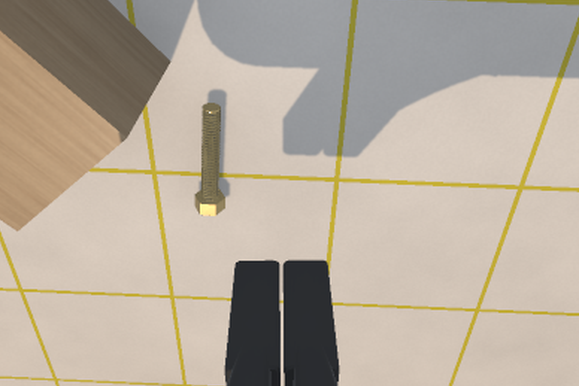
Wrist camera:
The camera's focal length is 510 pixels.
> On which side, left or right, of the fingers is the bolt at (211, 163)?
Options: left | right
left
